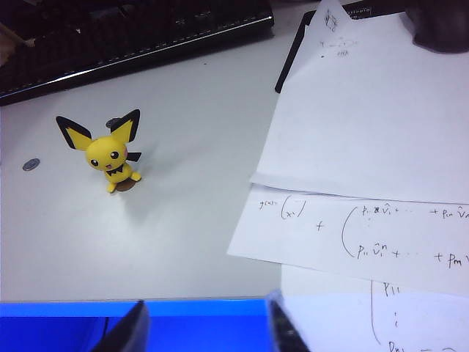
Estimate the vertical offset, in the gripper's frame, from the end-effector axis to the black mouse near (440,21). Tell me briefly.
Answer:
It's 3.8 centimetres up in the gripper's frame.
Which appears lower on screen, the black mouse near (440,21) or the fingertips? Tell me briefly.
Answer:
The fingertips are lower in the photo.
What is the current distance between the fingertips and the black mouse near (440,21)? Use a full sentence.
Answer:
The gap between the jaw tips and the black mouse near (440,21) is about 36.7 centimetres.
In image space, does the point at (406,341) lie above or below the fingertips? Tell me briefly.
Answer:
In the shot, the point at (406,341) is below the fingertips.
